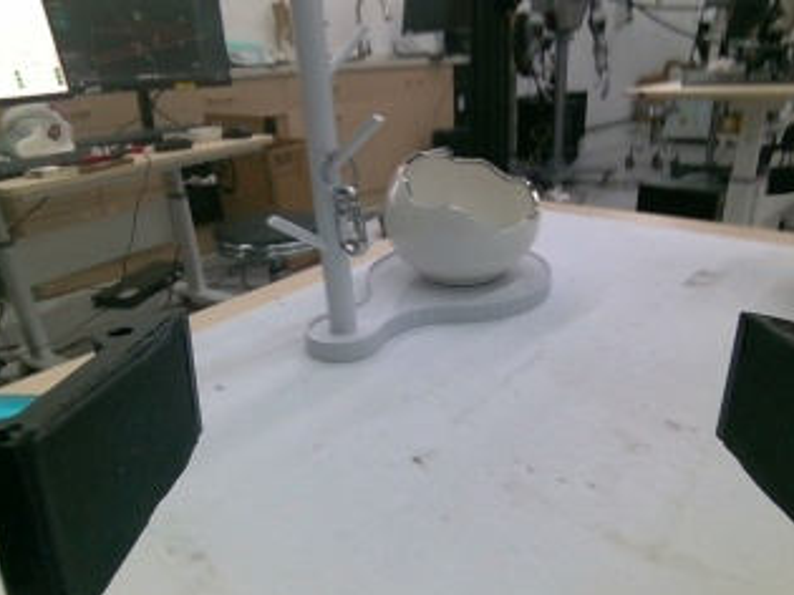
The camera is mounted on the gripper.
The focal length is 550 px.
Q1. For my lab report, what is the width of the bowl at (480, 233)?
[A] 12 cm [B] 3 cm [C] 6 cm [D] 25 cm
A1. [A]

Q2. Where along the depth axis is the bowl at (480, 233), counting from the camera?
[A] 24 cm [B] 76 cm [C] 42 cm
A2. [C]

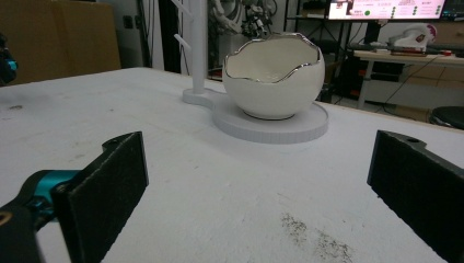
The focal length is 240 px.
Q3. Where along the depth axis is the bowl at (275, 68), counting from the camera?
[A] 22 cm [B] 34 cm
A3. [B]

